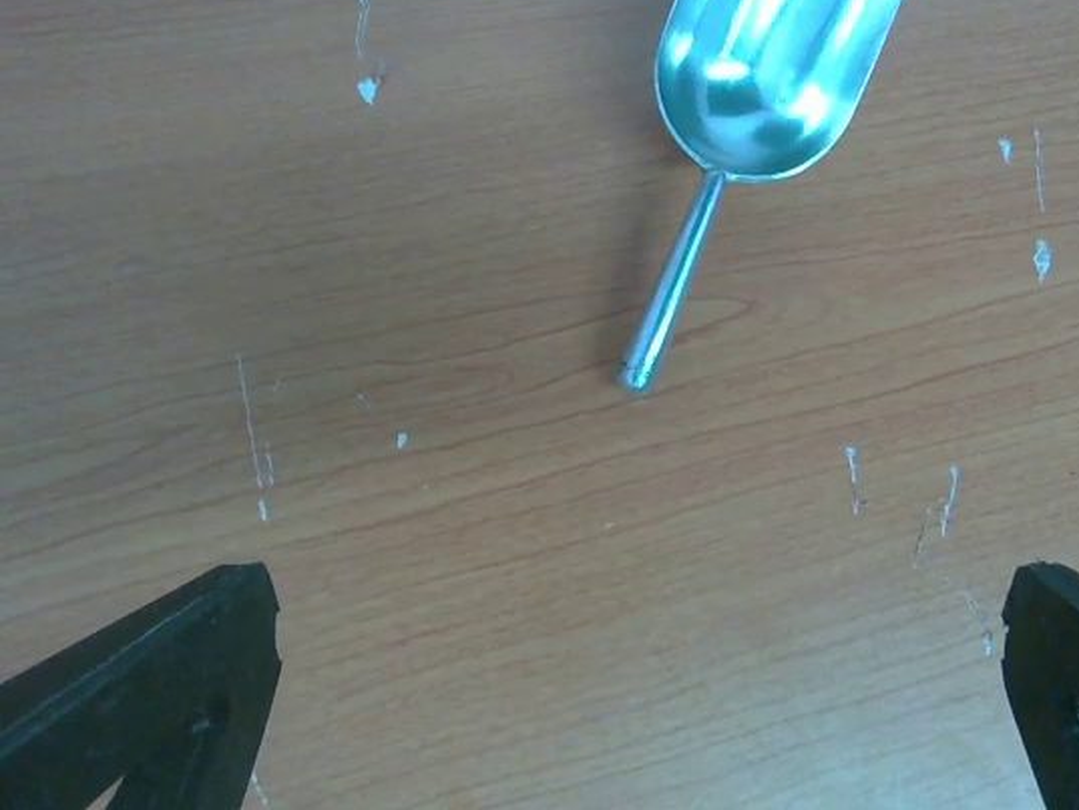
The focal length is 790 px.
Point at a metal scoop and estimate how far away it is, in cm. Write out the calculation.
Location: (784, 11)
Edges: (655, 65), (835, 140)
Apparent span = √((835 − 655)² + (140 − 65)²) = 195 px
True span ≈ 5.4 cm
Distance from the camera = focal length × true span / apparent span = 790 × 5.4 / 195 = 21.9 cm
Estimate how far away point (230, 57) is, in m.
0.237
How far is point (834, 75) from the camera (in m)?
0.212
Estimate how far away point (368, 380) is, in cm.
22.1
